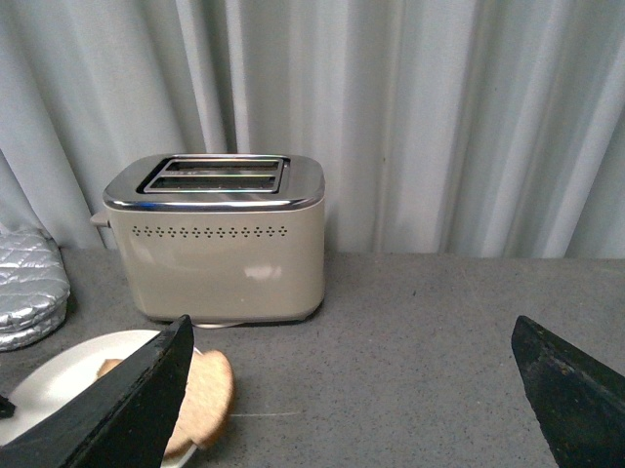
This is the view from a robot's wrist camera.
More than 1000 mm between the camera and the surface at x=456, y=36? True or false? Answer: false
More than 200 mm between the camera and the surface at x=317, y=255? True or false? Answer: true
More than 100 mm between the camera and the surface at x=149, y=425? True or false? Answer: false
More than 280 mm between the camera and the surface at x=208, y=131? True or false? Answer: true
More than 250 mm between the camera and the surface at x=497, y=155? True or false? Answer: true
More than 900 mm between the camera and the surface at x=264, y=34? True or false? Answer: false
